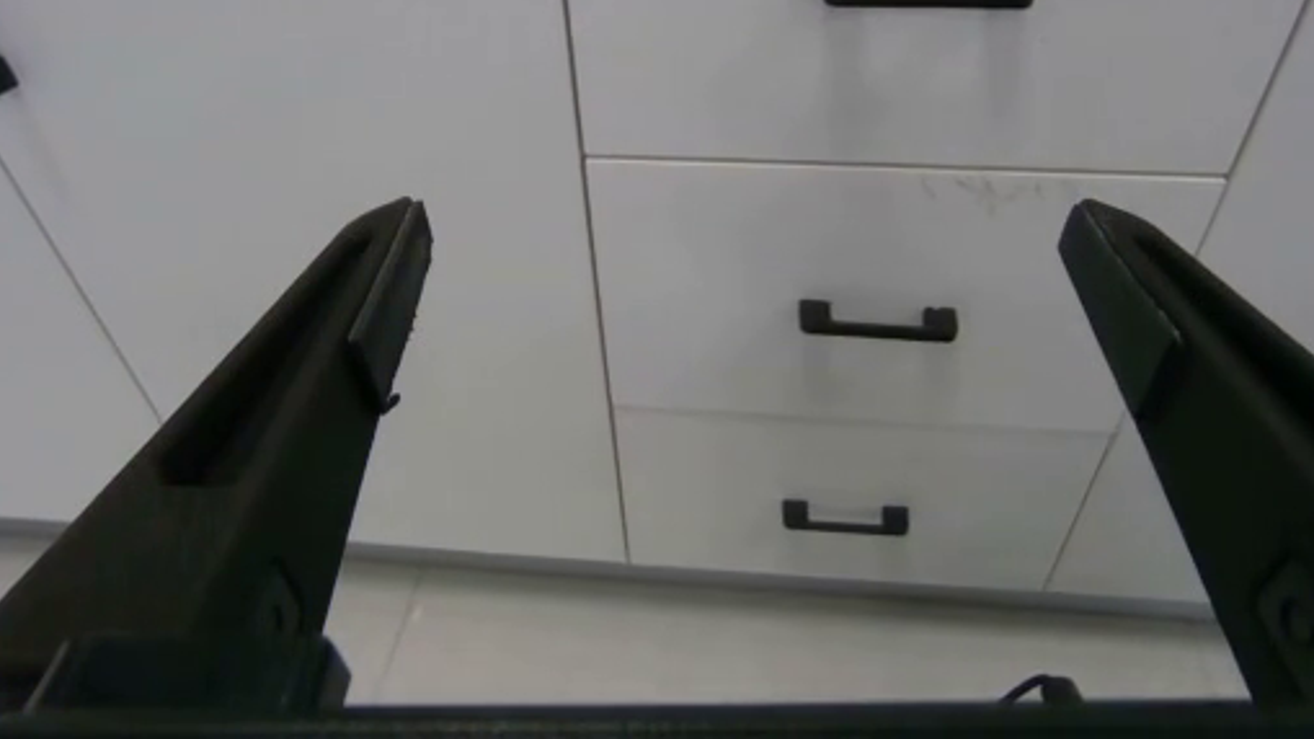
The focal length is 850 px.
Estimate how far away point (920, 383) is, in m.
0.594
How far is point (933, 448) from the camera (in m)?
0.636
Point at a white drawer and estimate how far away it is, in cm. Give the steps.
Position in the image: (984, 484)
Opposite edges: (627, 488), (1075, 513)
Apparent span = √((1075 - 627)² + (513 - 488)²) = 449 px
True span ≈ 36.0 cm
Distance = focal length · true span / apparent span = 850 · 36.0 / 449 = 68.2 cm
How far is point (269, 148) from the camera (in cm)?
51.2
